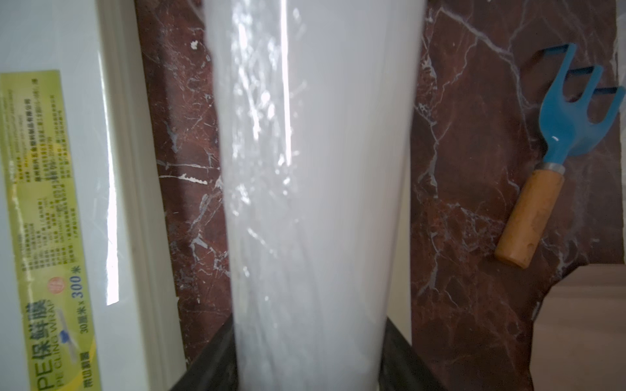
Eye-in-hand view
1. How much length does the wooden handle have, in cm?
About 8.2 cm
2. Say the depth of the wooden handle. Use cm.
About 18.0 cm
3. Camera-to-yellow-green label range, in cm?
About 11.3 cm
